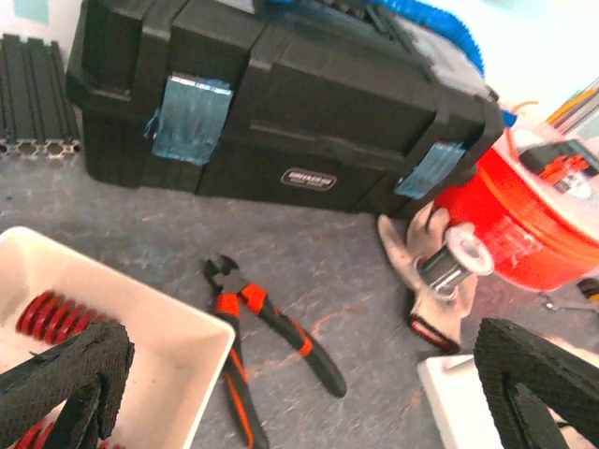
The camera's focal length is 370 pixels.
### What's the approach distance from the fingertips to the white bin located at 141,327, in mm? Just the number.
128

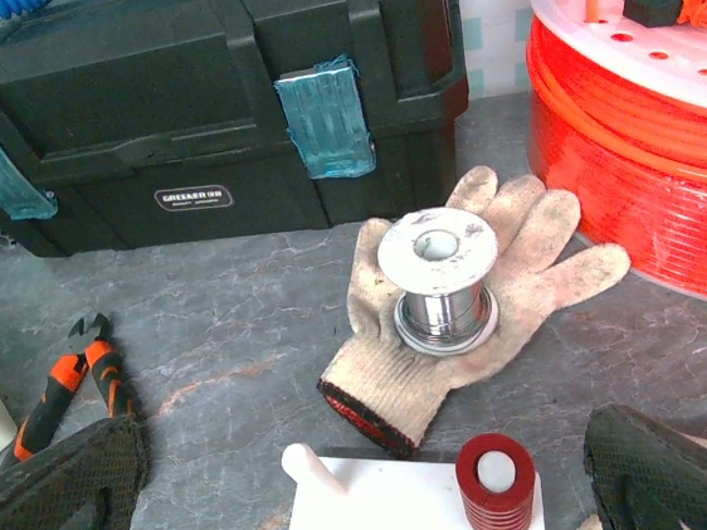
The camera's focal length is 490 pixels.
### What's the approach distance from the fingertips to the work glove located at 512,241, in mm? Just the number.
235

